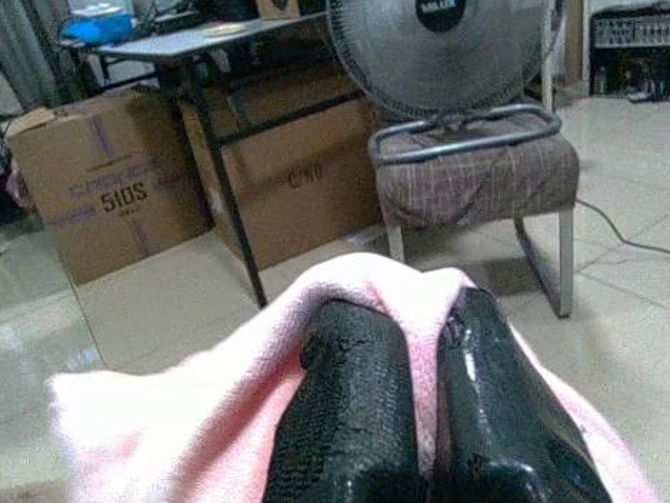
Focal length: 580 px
From the camera, how far is the fan at (446, 7)?
about 110cm
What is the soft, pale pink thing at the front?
A cloth, perhaps a towel
From this vantage point, how far off is the spot at pixel (459, 25)?
about 111cm
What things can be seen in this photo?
Fan, chair, table, cardboard boxes, pink cloth, black gripper fingers, tiled floor
Tell me how far it is between the spot at pixel (286, 355) and the fan at (446, 7).
about 113cm
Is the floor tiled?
Yes, it is tiled.
